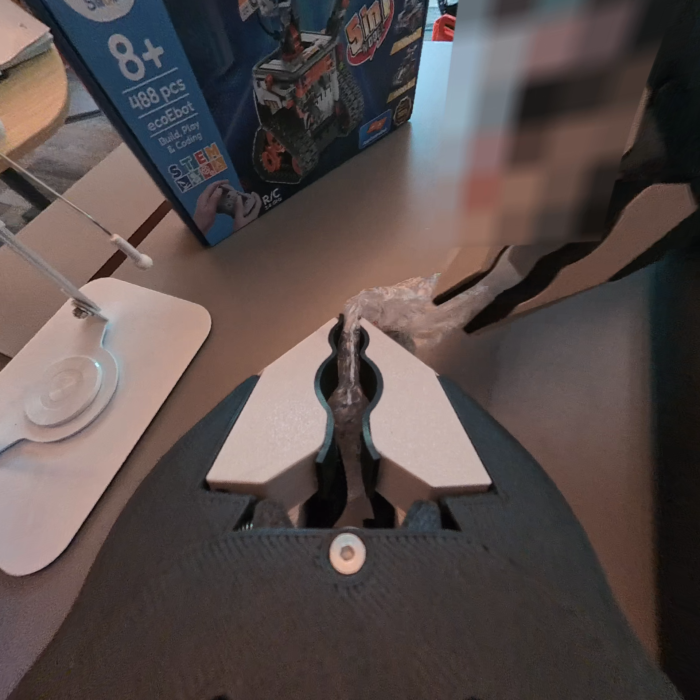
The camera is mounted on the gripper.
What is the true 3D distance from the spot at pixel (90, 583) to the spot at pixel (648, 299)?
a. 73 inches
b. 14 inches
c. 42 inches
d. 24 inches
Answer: b.
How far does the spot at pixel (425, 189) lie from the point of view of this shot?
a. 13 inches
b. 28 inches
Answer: a.
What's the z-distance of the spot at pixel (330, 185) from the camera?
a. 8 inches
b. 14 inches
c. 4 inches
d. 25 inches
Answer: b.
